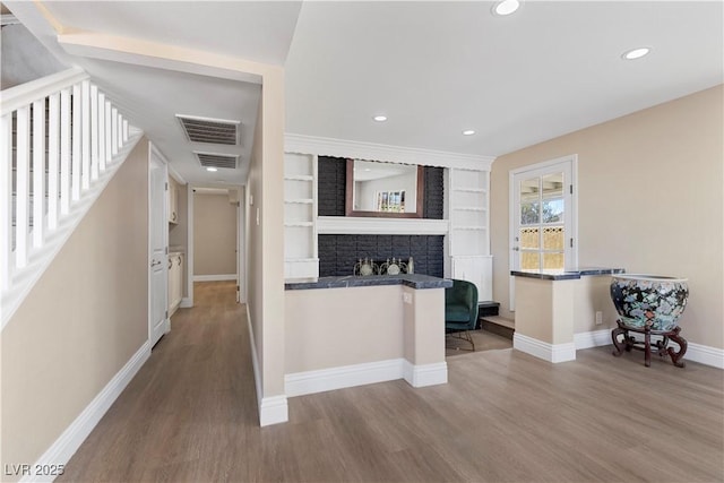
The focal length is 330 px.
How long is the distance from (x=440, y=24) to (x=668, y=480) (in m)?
2.56

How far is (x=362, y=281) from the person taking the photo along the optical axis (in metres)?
2.53

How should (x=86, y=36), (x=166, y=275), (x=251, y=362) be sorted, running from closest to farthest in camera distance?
(x=86, y=36) < (x=251, y=362) < (x=166, y=275)

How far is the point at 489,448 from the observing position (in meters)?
1.76

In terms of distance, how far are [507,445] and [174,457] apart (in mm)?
1748

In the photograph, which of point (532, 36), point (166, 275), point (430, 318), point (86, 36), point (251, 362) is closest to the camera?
point (86, 36)

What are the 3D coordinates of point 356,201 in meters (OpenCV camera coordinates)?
(-0.07, -0.52, 4.35)

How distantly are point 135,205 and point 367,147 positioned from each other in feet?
8.63

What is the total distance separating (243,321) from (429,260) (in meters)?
2.76

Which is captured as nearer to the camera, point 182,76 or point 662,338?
point 182,76

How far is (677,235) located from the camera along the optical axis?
2.98m

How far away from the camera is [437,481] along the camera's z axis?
1.52 meters

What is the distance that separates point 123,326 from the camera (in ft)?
8.42

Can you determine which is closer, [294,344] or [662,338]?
[294,344]

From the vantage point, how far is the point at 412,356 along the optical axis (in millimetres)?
2551

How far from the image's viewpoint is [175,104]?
243cm

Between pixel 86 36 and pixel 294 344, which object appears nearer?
pixel 86 36

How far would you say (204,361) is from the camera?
121 inches

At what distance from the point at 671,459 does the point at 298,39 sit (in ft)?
10.0

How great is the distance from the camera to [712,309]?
2.80 m

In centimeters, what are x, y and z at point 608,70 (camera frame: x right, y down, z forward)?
(182, -126, 245)

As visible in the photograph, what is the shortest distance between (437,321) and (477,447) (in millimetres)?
921

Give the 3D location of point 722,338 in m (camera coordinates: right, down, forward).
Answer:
(2.99, 0.81, 2.75)
